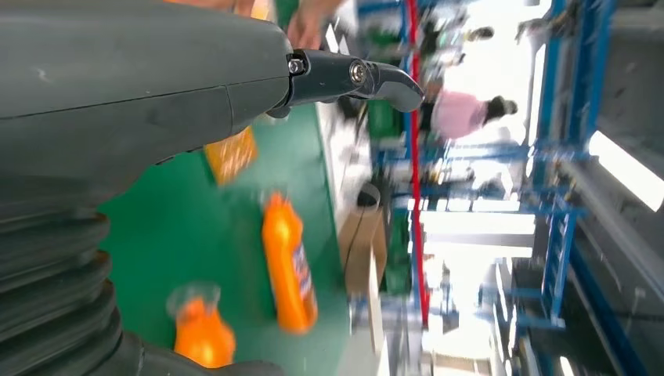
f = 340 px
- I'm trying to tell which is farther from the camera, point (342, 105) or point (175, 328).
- Point (342, 105).
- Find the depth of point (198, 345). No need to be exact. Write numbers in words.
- Thirty-eight centimetres.
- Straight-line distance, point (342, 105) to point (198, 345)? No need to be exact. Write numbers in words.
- Seventy centimetres.
